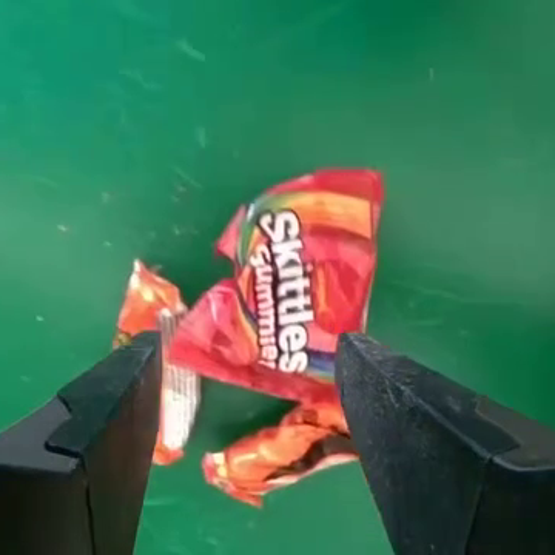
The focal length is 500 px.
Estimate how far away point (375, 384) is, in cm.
8.6
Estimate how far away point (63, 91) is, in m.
0.207
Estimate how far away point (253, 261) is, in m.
0.171
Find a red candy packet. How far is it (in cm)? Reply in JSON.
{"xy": [264, 324], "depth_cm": 17.2}
